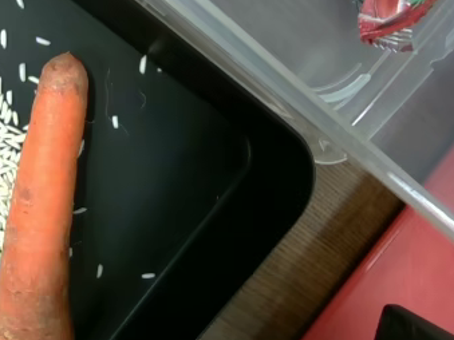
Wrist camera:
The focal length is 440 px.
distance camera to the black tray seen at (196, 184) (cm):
20
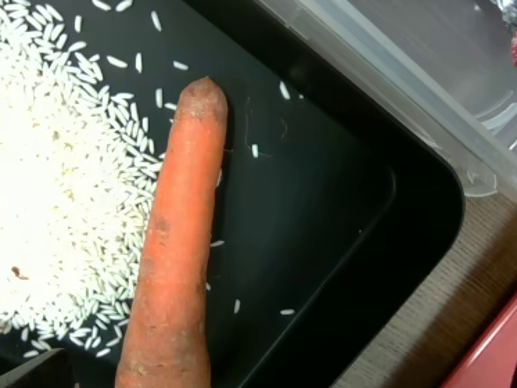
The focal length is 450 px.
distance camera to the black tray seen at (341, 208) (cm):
20
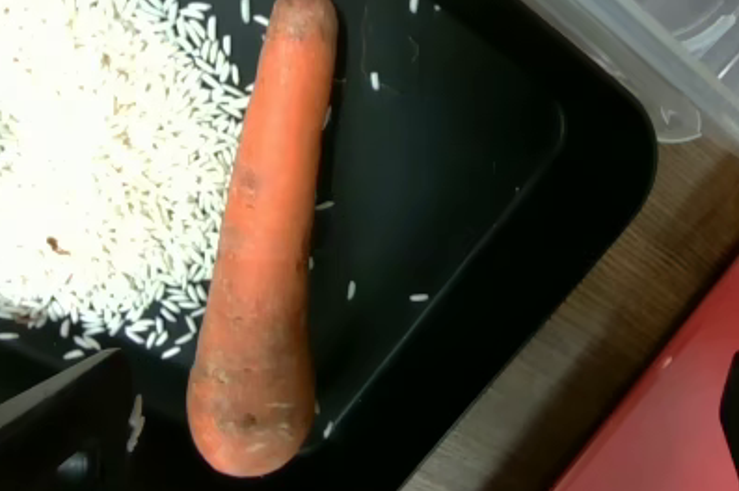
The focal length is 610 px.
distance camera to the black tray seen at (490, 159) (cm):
20
